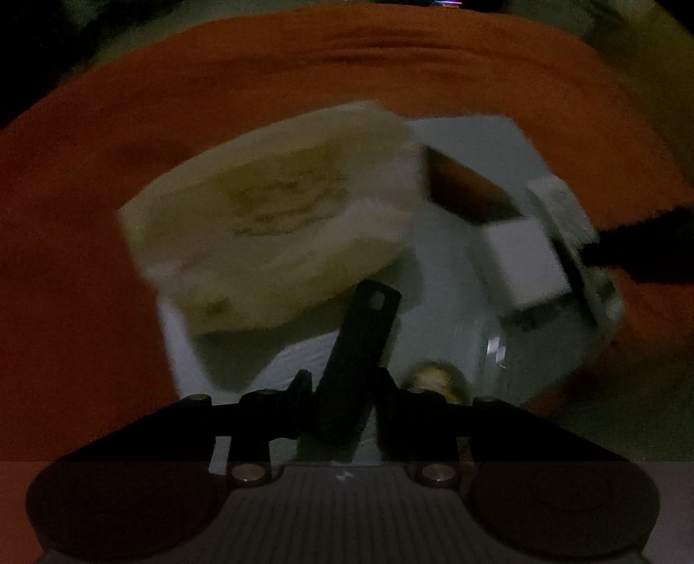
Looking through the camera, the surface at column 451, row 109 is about 0.30 m away.
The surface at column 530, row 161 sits 0.25 m from the camera.
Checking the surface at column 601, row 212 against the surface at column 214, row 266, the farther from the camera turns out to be the surface at column 601, row 212.
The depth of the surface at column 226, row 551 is 0.04 m.
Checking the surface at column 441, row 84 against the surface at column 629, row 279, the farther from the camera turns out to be the surface at column 441, row 84.
